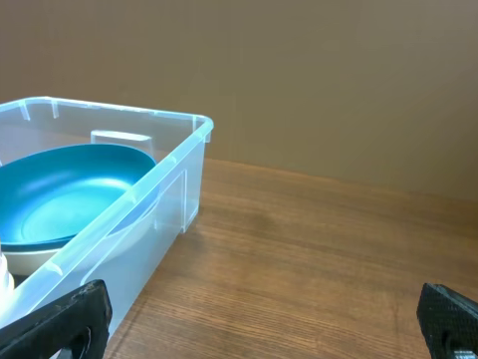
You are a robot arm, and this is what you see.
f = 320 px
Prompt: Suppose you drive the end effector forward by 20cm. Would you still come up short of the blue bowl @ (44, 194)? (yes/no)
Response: Yes

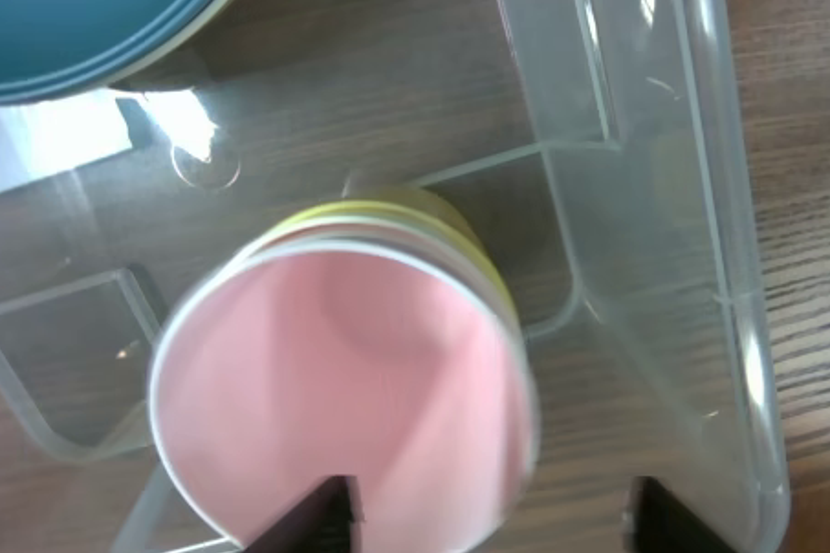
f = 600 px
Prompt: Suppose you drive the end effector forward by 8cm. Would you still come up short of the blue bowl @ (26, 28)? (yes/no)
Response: Yes

